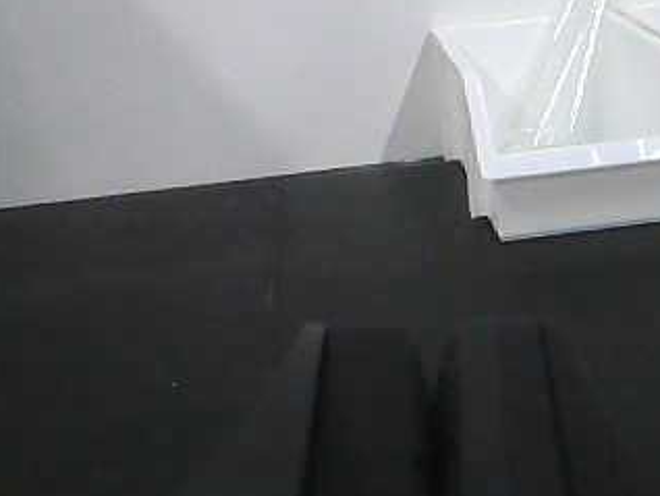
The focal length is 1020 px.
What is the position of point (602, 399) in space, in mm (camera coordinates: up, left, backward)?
(-74, -133, -501)

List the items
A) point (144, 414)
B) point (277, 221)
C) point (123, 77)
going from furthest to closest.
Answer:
point (123, 77), point (277, 221), point (144, 414)

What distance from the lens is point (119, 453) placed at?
0.517 metres

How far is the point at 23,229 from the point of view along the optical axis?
82.9cm

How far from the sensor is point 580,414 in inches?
3.81

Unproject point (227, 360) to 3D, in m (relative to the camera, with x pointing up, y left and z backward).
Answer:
(-0.061, 0.056, -0.590)

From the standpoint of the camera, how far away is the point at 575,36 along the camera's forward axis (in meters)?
0.834

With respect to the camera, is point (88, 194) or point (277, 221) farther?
point (88, 194)

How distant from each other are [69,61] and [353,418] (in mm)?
797

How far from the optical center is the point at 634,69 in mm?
747

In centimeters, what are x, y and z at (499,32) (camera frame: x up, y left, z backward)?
(18.1, -14.2, -84.4)

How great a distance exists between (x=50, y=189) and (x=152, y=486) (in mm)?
456

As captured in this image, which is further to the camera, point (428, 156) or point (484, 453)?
point (428, 156)

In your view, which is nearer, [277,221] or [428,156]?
[277,221]

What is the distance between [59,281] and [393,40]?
1.083 ft

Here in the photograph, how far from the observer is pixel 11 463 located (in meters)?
0.521

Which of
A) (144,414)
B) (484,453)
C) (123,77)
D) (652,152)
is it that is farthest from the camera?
(123,77)

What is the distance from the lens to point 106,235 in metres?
0.797

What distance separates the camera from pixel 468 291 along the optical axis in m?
0.631

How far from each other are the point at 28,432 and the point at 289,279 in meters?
0.195

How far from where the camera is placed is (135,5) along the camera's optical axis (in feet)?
2.733

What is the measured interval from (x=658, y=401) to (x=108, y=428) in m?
0.271

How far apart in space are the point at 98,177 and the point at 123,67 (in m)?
0.098
